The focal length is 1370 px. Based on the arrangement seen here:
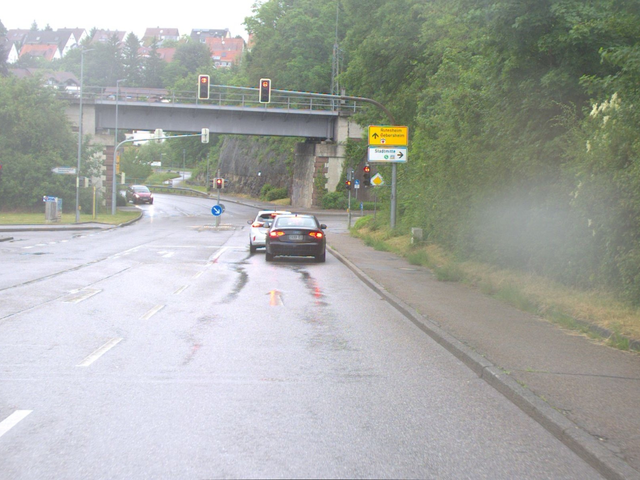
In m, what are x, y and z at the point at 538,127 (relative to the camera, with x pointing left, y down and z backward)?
(-4.74, -2.42, -29.75)

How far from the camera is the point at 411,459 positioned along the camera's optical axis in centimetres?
859

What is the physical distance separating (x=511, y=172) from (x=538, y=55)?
445 centimetres

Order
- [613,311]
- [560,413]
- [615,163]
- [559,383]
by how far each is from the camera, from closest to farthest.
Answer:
[560,413]
[559,383]
[613,311]
[615,163]

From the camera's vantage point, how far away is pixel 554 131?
28.5 meters

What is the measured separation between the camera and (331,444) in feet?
29.8

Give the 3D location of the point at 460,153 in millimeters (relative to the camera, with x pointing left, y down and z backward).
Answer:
(-4111, -2518, -40085)

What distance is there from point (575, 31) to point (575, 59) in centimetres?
192

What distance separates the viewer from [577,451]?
8.85 meters

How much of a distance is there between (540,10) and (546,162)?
9.96 ft

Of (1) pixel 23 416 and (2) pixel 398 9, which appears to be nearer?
(1) pixel 23 416

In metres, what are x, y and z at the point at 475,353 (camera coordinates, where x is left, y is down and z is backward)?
(-1.62, 1.17, -14.28)

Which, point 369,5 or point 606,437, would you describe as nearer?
point 606,437

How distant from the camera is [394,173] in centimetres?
6584

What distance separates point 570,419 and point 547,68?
760 inches

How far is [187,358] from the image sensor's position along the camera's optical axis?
46.6ft

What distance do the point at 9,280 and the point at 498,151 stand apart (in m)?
13.0

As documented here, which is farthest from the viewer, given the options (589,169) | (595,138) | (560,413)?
(595,138)

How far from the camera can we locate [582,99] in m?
27.2

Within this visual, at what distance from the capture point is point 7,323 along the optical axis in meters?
18.0

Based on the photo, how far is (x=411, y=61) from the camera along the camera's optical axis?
65.7 meters

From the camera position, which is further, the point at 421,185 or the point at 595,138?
the point at 421,185

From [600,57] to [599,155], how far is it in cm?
477
